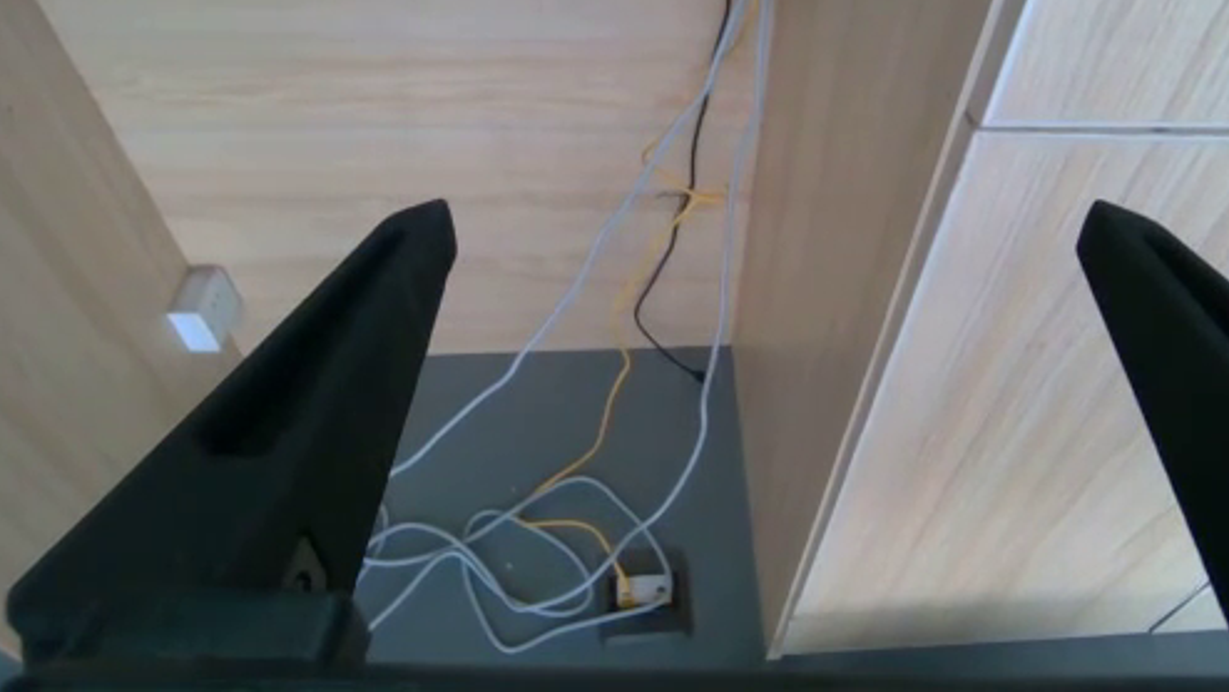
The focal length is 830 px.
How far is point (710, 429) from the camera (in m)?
1.191
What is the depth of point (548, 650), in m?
1.018
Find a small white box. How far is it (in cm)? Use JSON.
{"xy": [207, 307], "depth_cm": 104.1}
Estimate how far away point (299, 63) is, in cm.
89.6
